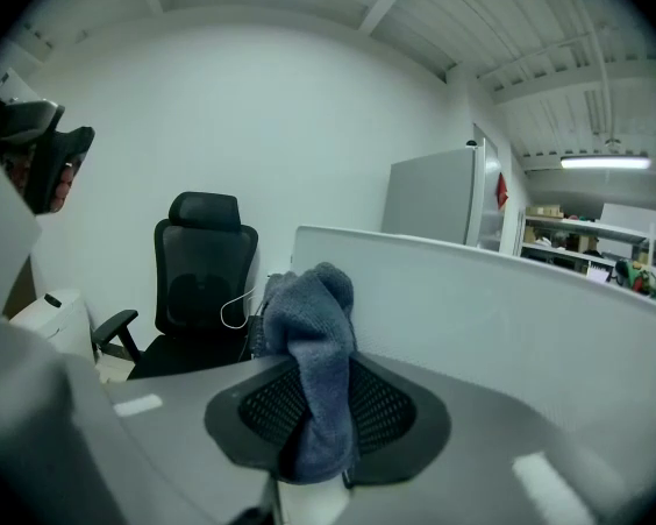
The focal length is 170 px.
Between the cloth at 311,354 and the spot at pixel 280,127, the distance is 1130 mm.
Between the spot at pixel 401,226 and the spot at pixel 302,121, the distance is 823 mm.
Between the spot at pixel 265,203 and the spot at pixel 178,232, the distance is 476 mm.
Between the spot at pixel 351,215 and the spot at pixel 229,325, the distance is 928 mm.
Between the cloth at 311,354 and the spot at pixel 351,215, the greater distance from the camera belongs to the spot at pixel 351,215.
